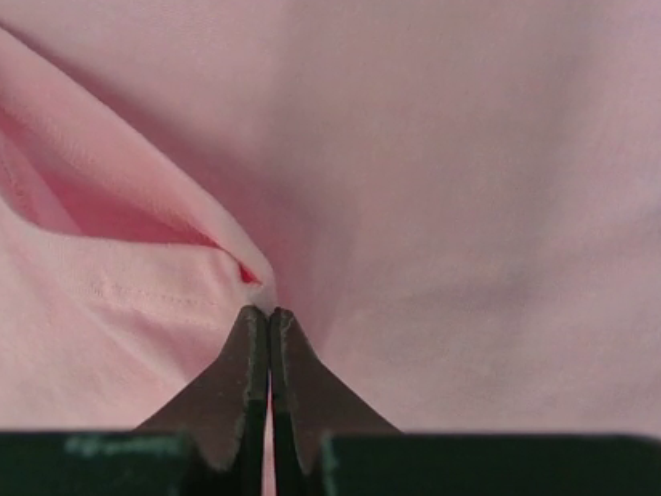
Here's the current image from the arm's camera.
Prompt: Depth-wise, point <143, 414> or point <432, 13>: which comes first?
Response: Point <432, 13>.

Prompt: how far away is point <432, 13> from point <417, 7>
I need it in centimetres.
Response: About 0.4cm.

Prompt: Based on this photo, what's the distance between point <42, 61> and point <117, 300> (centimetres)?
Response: Somewhere around 7.1cm.

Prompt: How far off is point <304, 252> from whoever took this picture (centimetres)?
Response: Estimated at 16.9cm.

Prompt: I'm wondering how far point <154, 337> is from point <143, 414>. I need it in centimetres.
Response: About 2.7cm apart.

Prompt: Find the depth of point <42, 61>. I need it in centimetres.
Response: About 17.1cm.

